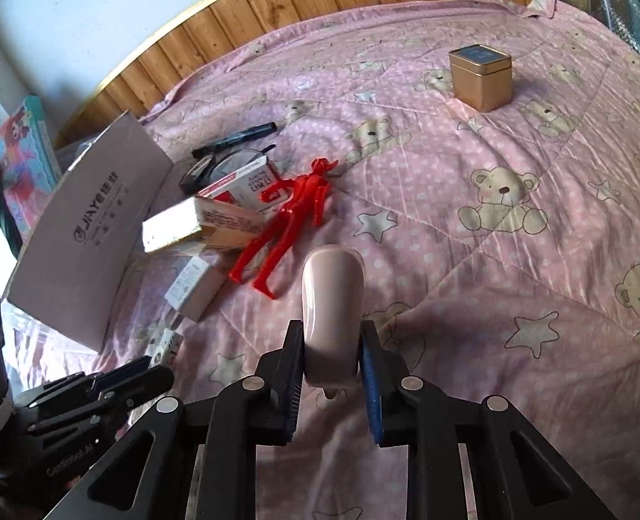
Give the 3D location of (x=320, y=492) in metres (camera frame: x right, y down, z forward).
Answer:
(-0.001, 0.111, 0.103)

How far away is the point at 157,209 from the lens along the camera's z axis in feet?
1.057

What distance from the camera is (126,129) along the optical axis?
294 mm

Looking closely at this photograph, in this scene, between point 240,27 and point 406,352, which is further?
point 240,27

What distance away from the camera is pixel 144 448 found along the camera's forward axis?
50 mm

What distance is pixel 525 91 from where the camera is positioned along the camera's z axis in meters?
0.194

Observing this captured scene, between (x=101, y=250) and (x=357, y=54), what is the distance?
0.455 metres

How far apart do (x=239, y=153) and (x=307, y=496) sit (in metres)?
0.285

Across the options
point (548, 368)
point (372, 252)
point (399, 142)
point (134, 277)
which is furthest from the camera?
point (134, 277)

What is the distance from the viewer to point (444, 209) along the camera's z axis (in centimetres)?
16.5

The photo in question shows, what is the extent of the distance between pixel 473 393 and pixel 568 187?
150 millimetres

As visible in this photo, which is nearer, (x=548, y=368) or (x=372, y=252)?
(x=548, y=368)

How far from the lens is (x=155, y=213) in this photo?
31.9cm

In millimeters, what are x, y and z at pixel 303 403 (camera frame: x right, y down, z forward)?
(-9, 73, 131)

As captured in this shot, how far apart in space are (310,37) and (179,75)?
381 millimetres

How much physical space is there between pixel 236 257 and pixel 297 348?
0.125 meters

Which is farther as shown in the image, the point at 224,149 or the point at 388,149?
the point at 224,149

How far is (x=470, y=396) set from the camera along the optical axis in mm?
105

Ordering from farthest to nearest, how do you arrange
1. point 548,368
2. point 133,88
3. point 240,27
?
point 133,88, point 240,27, point 548,368

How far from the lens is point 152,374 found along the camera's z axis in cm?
14.4

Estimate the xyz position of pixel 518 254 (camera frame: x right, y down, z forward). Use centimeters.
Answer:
(11.0, -0.3, 13.0)

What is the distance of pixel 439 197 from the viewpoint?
17.1 centimetres

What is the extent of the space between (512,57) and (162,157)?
0.519 meters
